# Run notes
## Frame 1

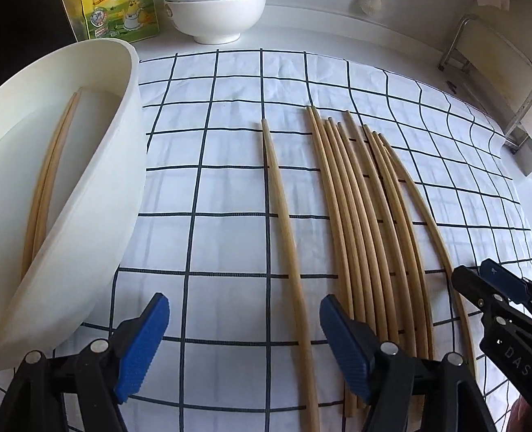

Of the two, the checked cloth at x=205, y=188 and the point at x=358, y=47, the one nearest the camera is the checked cloth at x=205, y=188.
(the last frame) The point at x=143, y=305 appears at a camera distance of 125 millimeters.
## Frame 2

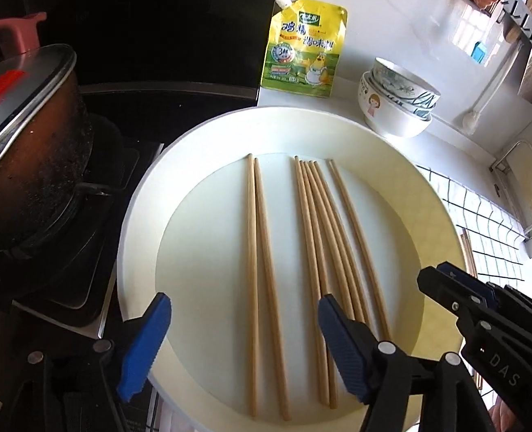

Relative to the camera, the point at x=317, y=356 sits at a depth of 169 millimeters.
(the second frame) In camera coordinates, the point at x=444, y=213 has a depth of 207 millimeters.
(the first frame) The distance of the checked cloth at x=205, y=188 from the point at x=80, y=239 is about 99 millimeters.
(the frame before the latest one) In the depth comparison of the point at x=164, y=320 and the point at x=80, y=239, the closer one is the point at x=80, y=239.
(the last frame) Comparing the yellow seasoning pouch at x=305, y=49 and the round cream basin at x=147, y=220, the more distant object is the yellow seasoning pouch.
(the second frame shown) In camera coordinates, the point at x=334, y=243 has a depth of 215 millimeters.
